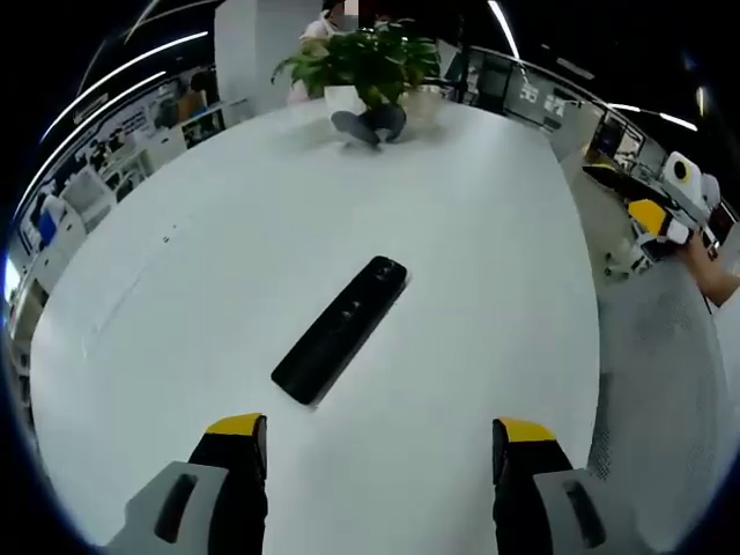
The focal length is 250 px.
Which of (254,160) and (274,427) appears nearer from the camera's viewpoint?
(274,427)

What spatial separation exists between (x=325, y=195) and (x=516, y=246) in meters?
0.27

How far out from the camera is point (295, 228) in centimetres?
27.1

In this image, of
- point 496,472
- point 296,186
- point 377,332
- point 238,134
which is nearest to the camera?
point 496,472

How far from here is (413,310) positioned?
8.50 inches

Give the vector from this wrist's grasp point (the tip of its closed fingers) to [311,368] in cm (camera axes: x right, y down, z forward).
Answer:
(-4.9, 0.0, 4.1)

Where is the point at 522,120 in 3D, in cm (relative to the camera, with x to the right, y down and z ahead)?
(325.2, -415.7, 389.9)

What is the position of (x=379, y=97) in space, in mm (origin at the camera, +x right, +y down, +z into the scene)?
(-7, -437, 401)

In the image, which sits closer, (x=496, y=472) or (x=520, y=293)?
(x=496, y=472)

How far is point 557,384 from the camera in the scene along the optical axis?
0.18m

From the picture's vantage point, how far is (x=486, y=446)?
15.0cm

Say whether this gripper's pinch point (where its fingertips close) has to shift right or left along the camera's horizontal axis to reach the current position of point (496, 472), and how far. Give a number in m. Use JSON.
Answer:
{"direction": "right", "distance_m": 0.048}

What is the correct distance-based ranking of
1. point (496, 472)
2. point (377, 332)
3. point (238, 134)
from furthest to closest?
point (238, 134)
point (377, 332)
point (496, 472)

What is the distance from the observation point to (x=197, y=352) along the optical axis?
6.87 inches

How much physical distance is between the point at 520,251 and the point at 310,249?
0.841 ft

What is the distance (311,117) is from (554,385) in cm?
87.9

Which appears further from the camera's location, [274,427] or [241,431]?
[274,427]

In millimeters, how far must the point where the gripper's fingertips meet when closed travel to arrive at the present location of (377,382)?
55

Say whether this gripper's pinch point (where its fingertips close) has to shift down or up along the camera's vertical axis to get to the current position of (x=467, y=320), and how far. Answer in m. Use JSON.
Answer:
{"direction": "up", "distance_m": 0.030}

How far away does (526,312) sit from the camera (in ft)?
0.73

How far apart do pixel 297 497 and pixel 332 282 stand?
0.19 meters

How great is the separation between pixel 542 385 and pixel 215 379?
28.7 cm

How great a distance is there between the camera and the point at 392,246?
25.9cm

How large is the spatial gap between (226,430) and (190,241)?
1.001 feet

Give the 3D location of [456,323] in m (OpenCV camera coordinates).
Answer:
(0.065, 0.022, 0.211)

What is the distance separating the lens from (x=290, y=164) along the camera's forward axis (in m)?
0.38

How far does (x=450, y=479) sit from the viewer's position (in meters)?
0.14
